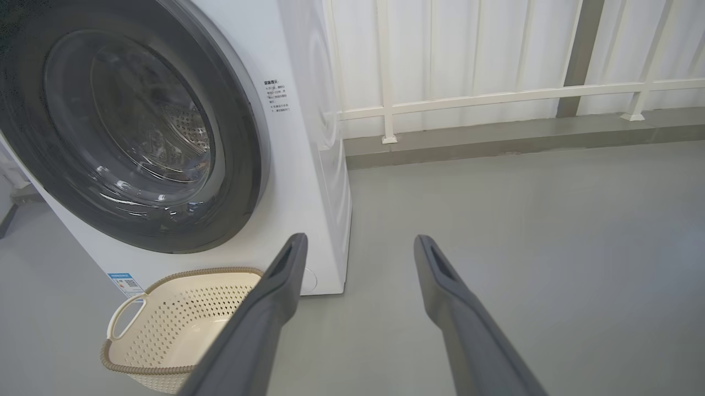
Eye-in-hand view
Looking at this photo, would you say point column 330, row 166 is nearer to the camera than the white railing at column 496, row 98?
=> Yes.
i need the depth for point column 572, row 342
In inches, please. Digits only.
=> 18.0
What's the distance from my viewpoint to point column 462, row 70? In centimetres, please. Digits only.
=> 113.1
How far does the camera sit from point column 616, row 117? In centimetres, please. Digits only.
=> 112.3
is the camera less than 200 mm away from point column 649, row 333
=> No.
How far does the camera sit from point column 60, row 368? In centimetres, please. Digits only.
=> 55.5
